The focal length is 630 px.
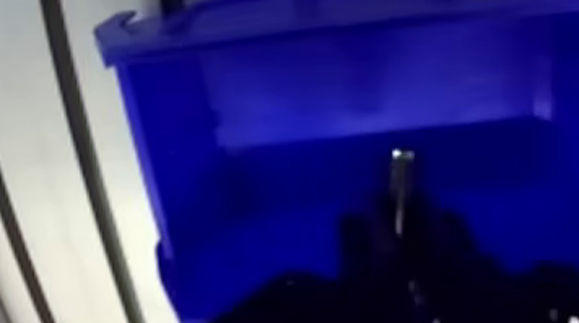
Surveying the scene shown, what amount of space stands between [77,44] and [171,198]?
0.074 meters

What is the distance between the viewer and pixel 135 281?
0.281 meters

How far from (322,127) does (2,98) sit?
0.448 feet

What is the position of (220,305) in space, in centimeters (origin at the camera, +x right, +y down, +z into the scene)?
(-2.4, 4.9, 20.8)

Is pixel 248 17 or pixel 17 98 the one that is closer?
pixel 248 17

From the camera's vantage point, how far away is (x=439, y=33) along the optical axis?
223mm

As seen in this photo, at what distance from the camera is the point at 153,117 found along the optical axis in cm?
21.6

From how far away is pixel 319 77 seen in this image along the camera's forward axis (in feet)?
0.765

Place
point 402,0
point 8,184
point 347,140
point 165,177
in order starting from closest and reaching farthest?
point 402,0
point 165,177
point 347,140
point 8,184

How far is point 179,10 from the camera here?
23.1 cm

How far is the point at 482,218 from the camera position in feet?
0.735

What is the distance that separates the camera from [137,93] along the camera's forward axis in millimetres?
208

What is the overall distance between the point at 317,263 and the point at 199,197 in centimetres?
5.3

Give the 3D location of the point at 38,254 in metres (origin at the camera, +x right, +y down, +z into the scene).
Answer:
(-0.120, 0.044, 0.279)

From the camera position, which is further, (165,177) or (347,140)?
(347,140)

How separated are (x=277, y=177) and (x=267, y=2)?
0.076m

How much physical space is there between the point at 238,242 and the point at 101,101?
0.262 ft

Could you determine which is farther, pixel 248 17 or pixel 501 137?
pixel 501 137

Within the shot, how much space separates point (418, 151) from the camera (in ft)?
0.793

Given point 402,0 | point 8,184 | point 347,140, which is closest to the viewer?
point 402,0

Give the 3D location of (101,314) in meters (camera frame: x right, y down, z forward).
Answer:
(-0.092, 0.075, 0.292)

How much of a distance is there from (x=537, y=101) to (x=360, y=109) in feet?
0.234

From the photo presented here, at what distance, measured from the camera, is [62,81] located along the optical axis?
0.806ft
